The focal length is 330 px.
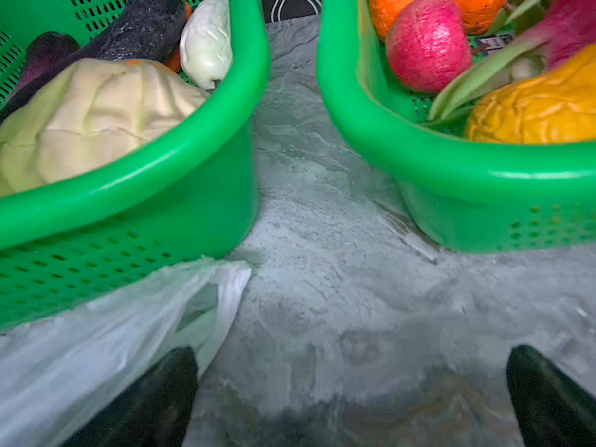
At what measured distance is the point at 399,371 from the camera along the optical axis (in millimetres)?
142

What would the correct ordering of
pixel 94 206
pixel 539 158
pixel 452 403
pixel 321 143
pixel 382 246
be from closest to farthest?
pixel 539 158 < pixel 94 206 < pixel 452 403 < pixel 382 246 < pixel 321 143

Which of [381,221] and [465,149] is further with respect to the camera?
[381,221]

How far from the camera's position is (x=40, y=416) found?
0.092m

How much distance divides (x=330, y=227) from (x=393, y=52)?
0.389 feet

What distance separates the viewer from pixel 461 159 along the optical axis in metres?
0.083

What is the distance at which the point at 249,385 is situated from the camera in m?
0.158

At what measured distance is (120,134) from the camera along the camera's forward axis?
13.2 centimetres

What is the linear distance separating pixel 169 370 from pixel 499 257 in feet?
0.480

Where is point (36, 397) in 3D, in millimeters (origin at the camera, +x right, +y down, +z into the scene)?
(-58, 36, 92)

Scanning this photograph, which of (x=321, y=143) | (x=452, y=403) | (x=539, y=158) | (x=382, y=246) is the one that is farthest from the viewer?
(x=321, y=143)

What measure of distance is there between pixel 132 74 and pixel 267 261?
0.342 ft

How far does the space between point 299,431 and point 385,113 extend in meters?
0.121

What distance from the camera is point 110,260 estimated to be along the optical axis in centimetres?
16.1

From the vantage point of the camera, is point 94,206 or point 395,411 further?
point 395,411

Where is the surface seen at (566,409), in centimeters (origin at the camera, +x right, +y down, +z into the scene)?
(6.0, 3.9, 6.9)

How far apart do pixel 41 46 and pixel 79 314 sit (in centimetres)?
33.5

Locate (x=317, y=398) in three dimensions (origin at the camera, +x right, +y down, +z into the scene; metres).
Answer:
(0.010, 0.067, 0.147)

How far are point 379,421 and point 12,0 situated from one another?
454 mm

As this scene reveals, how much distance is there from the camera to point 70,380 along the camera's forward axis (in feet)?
0.318

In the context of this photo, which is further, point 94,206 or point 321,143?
point 321,143

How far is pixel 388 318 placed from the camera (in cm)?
15.4

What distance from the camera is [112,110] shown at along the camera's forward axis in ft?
0.442
